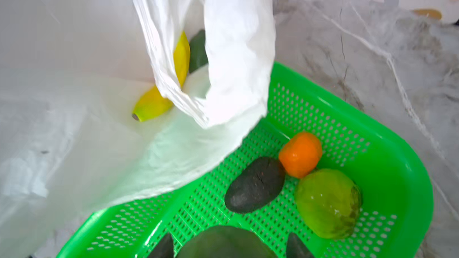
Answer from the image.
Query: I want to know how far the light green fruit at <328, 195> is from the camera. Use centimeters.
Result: 21.0 cm
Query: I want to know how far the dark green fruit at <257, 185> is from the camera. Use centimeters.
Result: 24.2 cm
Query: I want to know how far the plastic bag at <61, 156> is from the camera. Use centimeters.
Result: 15.3 cm
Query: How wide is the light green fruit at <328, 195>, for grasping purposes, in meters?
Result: 0.070 m
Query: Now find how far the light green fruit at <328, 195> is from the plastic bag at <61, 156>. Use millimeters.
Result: 258 mm
